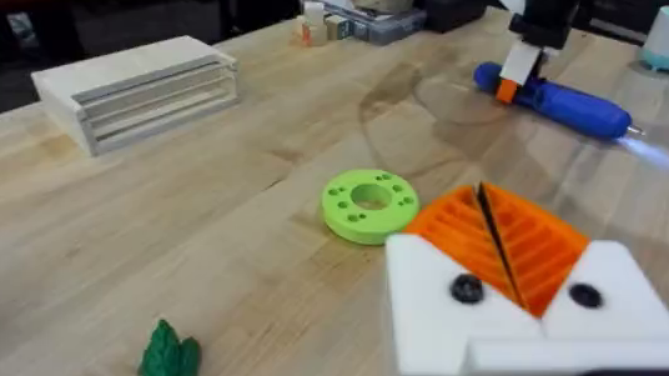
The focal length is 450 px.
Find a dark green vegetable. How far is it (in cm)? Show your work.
Location: (167, 360)
Endpoints: (143, 356), (197, 370)
Size in the image = sqrt((197 - 143)**2 + (370 - 356)**2) = 56 px
Actual size ~ 3.3 cm
Depth = focal length * actual size / size in the image = 450 * 3.3 / 56 = 26.5 cm
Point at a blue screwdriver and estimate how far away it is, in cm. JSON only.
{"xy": [572, 103], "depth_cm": 57.0}
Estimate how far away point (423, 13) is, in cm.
79.7
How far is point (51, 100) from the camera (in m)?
0.468
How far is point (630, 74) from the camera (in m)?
0.733
